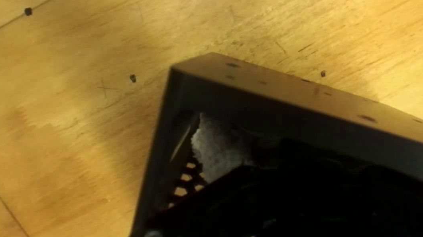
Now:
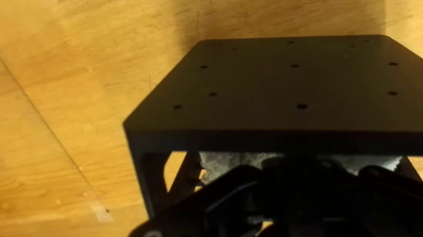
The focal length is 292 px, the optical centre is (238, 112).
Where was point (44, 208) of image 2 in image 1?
out of view
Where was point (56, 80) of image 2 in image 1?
[70, 220]
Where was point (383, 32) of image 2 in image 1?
[387, 103]
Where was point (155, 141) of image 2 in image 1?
moved
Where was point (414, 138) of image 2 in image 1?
moved
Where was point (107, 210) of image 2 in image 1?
out of view
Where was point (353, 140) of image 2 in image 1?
moved
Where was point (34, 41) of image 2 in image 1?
[48, 182]
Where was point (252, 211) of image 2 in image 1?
on the gripper
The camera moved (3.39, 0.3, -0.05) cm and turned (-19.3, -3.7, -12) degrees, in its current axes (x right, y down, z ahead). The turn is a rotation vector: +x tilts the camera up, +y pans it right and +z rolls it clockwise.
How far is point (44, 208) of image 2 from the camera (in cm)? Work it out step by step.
Match in image 1: out of view, so can't triangulate
Depth by eye ≈ 34.0 cm
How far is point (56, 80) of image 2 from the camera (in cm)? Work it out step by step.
Match in image 1: (70, 220)
Lens distortion: small
Corrected for the turn = (70, 220) rotated by (19.3, 3.7, 12) degrees = (93, 84)
Disparity in x = 93 − 56 = 37 px
Pixels from centre = 93 − 238 = -145 px
Depth = (focal length × move right − pixels from centre × move ahead) / disparity = (292 × 3.39 − (-145) × (-0.05)) / 37 = (989.88 − 7.25) / 37 = 982.63 / 37 = 26.6 cm
